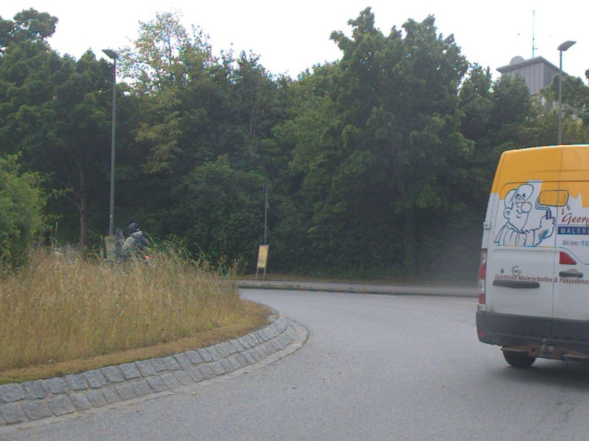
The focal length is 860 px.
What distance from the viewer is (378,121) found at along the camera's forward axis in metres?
28.9

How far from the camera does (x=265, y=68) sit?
38.9m

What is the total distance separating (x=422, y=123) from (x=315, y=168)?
4.28 meters

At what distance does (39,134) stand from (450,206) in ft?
52.2

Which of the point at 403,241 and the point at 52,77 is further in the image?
the point at 52,77

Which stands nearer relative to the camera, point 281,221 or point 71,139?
point 281,221

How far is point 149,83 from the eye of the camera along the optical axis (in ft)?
136

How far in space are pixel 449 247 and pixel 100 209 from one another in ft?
54.2

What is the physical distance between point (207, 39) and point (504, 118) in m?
15.6

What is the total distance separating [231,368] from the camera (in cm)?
911

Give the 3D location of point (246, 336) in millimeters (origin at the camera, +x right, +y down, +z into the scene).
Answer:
(-556, 1296, 10191)

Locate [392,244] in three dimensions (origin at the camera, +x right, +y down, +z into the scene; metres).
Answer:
(3.66, 0.85, 31.80)

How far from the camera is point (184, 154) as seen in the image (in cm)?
3827

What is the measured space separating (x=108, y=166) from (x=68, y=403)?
31.0 metres

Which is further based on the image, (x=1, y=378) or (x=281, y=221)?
(x=281, y=221)

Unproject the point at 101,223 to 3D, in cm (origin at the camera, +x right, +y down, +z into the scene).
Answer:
(-874, 12, 4024)

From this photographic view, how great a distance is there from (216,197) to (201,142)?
3.14 metres

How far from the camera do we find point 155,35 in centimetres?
3745

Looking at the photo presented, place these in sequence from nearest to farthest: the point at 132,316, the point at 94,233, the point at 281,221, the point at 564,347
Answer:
1. the point at 564,347
2. the point at 132,316
3. the point at 281,221
4. the point at 94,233

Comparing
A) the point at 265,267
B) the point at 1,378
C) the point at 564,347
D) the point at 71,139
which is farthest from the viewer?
the point at 71,139

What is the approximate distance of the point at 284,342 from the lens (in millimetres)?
11169

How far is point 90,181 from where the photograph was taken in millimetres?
40785

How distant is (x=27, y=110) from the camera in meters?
33.8
